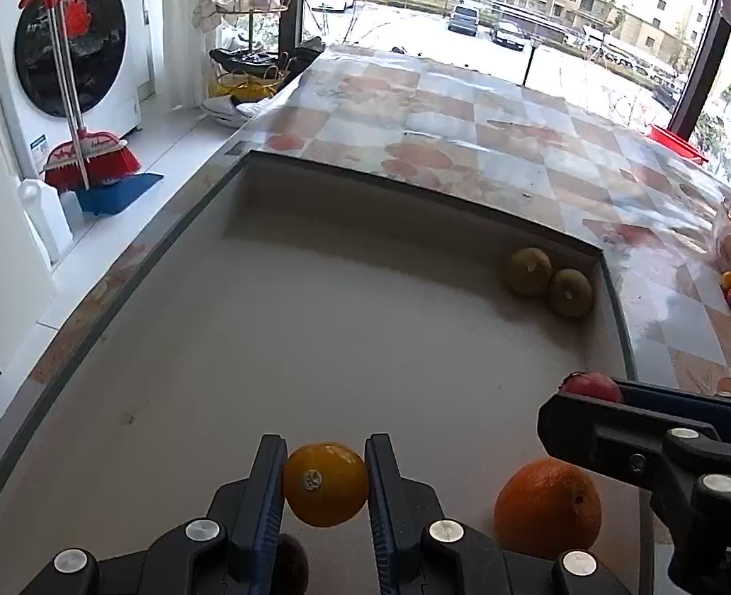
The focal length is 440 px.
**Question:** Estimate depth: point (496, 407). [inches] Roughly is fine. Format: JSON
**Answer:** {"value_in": 7}

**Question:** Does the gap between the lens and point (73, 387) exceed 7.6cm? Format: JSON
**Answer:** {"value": true}

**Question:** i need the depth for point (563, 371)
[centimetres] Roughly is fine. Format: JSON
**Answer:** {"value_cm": 20}

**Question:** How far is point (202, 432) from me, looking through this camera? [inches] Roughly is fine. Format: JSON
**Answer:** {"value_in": 6}

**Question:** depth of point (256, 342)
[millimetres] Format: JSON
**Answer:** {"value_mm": 182}

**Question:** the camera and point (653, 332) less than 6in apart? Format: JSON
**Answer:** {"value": false}

